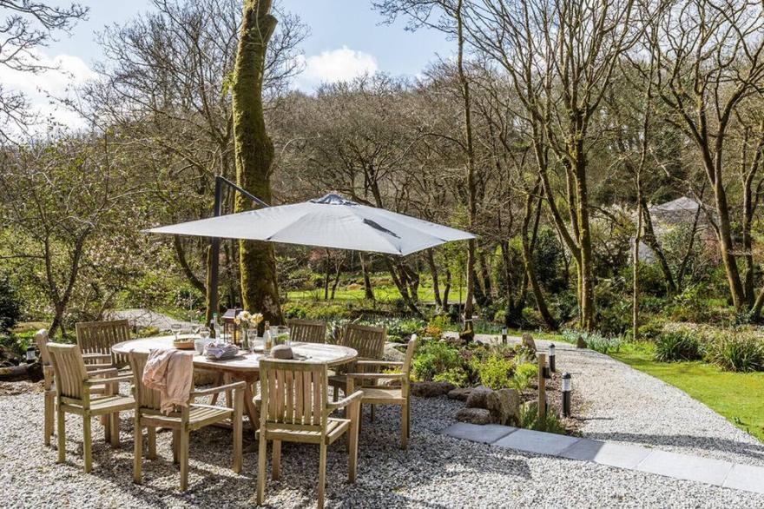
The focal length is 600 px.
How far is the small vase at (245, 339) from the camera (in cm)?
516.8
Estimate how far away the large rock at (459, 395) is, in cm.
695.7
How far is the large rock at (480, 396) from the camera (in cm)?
612.9
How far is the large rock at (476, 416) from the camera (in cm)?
585.5
